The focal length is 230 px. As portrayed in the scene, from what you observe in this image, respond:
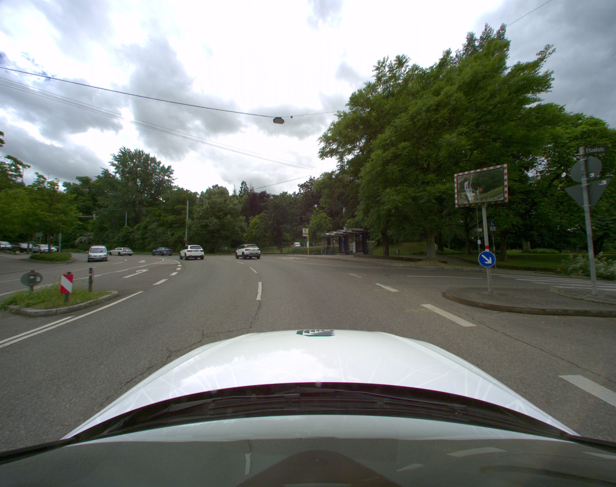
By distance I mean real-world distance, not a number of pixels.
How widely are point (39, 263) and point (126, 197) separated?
150 feet

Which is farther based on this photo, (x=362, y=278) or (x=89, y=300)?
(x=362, y=278)

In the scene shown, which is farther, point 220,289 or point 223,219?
point 223,219

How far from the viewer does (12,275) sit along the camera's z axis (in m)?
14.6

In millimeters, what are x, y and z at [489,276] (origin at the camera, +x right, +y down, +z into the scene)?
(8256, 1567, 10741)

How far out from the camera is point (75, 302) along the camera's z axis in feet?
20.0

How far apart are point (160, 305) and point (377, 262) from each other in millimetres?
13013

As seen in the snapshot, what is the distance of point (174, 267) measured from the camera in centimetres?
1689

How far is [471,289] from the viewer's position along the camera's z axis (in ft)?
21.2

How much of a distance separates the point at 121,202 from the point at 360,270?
6338 cm

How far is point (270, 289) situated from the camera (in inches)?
316

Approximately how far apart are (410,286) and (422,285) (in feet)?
1.57

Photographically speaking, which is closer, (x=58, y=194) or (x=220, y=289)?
(x=220, y=289)

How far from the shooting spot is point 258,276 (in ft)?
36.2

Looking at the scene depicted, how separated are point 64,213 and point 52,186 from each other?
3000 mm

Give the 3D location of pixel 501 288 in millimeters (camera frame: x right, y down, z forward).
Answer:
(5475, 1313, 6662)

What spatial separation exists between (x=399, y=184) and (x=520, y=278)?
6628 millimetres

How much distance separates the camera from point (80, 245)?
5813 cm

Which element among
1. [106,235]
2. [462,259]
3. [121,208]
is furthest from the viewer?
[121,208]

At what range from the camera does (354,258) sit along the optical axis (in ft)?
65.6

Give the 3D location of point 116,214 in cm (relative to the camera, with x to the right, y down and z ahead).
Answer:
(-4552, -625, 5355)

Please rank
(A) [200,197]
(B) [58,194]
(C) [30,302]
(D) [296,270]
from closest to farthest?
1. (C) [30,302]
2. (D) [296,270]
3. (B) [58,194]
4. (A) [200,197]

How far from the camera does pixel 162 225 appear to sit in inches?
2075
